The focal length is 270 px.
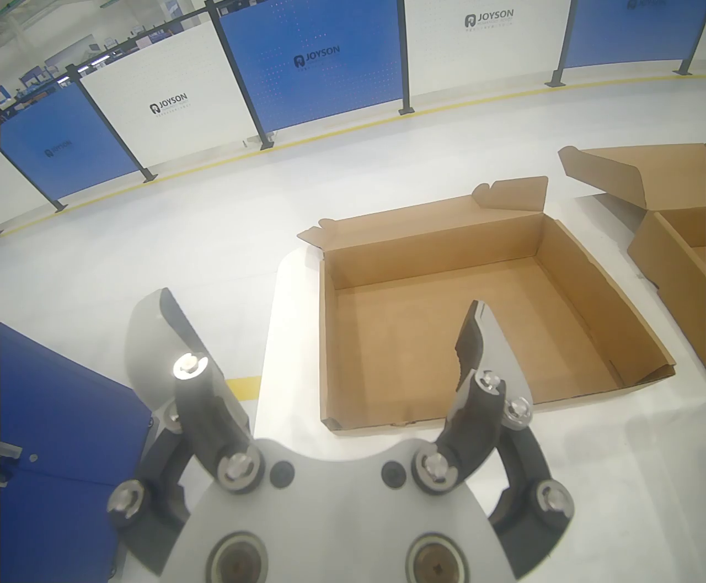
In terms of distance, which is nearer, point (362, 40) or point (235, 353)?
point (235, 353)

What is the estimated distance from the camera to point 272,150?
9.456 ft

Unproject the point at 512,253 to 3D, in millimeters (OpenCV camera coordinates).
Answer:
(247, -56, 379)

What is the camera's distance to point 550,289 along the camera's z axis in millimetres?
343

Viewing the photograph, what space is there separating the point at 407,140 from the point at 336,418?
2.65m

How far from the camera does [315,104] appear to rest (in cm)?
273.8

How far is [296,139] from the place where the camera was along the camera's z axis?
2.93m

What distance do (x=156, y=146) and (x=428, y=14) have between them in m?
3.14

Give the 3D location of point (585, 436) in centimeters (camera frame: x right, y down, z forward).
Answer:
(23.5, 14.1, 23.7)

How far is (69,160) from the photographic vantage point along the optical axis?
2.98m

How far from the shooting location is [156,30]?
217.9 cm

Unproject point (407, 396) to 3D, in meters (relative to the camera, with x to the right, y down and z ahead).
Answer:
(0.073, 0.119, 0.297)

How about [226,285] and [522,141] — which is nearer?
[226,285]

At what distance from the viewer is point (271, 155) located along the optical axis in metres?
2.79

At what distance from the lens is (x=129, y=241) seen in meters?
2.28

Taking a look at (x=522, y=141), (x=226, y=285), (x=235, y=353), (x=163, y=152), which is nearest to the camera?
(x=235, y=353)

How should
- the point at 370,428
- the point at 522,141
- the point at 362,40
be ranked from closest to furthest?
1. the point at 370,428
2. the point at 522,141
3. the point at 362,40

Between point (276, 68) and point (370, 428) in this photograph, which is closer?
point (370, 428)

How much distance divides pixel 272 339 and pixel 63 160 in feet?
14.93

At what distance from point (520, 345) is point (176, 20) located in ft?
11.60

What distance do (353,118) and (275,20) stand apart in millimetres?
1129

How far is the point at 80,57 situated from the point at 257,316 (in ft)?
11.32

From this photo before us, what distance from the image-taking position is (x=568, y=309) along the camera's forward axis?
318mm
